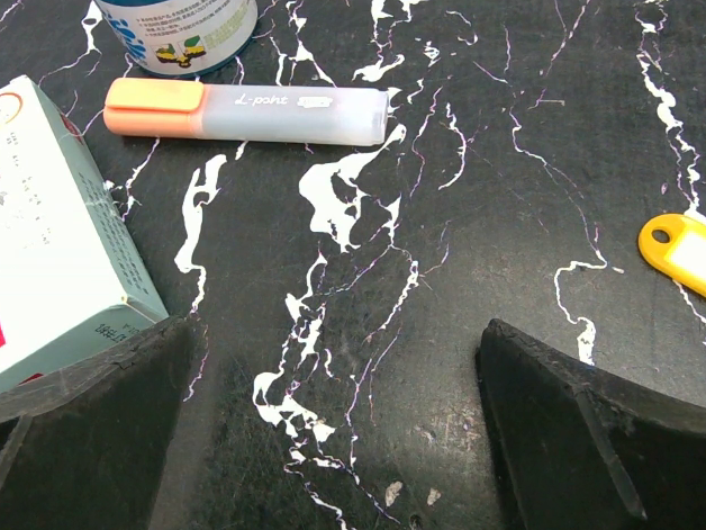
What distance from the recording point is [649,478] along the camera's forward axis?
7.0cm

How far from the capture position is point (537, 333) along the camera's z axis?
6.13 inches

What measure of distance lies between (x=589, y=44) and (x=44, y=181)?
21.5 centimetres

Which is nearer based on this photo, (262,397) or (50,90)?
(262,397)

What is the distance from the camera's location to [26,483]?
0.07 m

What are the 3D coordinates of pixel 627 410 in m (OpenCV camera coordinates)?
(0.044, 0.023, 0.078)

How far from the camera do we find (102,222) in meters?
0.17

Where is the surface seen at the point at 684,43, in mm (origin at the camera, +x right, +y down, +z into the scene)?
(132, -88, 196)

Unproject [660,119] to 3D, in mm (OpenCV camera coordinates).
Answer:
(115, -54, 183)

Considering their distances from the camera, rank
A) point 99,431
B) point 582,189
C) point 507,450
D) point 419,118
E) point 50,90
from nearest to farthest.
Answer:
1. point 99,431
2. point 507,450
3. point 582,189
4. point 419,118
5. point 50,90

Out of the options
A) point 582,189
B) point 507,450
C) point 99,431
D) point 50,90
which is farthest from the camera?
point 50,90

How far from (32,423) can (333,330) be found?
0.10 metres

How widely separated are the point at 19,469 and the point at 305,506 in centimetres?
9.1

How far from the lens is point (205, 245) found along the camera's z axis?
0.18m

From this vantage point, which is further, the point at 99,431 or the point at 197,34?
the point at 197,34

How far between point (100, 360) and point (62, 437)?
0.085ft

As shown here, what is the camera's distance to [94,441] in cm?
9.0

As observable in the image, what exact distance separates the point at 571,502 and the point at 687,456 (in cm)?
3.7

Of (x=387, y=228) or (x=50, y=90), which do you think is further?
(x=50, y=90)

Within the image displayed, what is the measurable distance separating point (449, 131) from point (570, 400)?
12.5 centimetres

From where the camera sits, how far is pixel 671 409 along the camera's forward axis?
8.0cm

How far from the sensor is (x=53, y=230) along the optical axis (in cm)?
15.4

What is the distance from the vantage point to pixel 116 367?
0.330 ft
